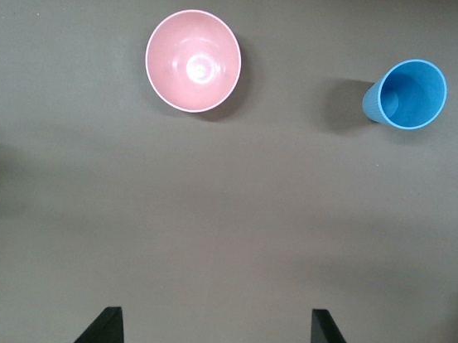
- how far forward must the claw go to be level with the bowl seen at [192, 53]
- 35.0cm
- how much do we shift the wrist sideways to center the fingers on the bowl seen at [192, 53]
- 6.0cm to the left
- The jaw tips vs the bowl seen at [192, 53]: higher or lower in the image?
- lower
